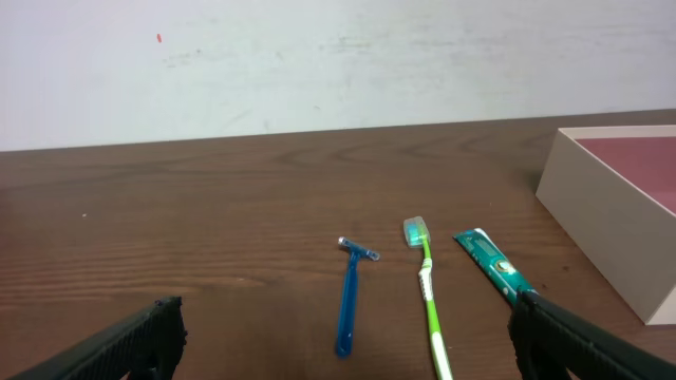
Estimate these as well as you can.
left or right: which way must the teal toothpaste tube @ [508, 280] shift to be centred horizontally in the frame?
[a] right [b] left
Answer: b
Where the blue razor @ [360, 252] is the reference, is the teal toothpaste tube @ [508, 280] right or left of it in the photo?
[a] right [b] left
Answer: a
Which way, right or left, must a person slide the toothbrush @ [416, 232] in this image to put it in line with the gripper?
[a] left [b] right
Answer: a
Does a forward move of 0.4 meters take the gripper's fingertips past the blue razor @ [360, 252]?
[a] No [b] Yes
Answer: b
